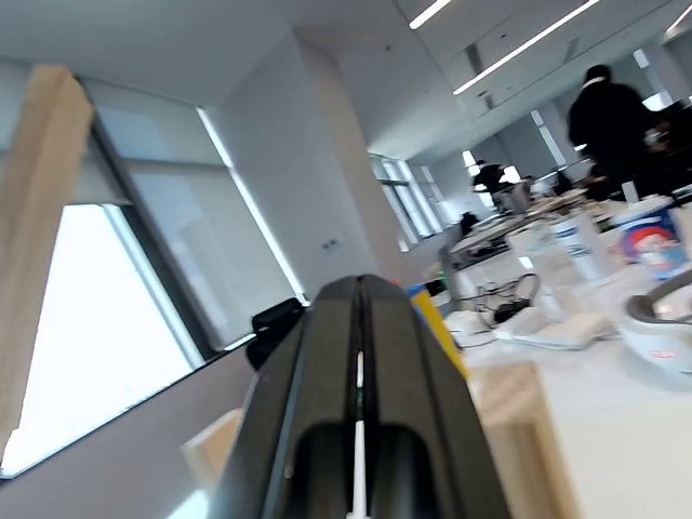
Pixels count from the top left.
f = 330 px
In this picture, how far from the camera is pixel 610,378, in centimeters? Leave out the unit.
44.9

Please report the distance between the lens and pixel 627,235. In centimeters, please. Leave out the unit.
64.1

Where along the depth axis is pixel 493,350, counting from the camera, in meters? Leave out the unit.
0.729

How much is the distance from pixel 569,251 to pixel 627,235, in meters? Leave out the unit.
0.209

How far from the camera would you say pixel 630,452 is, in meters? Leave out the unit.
0.324

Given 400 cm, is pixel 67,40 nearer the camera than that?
yes

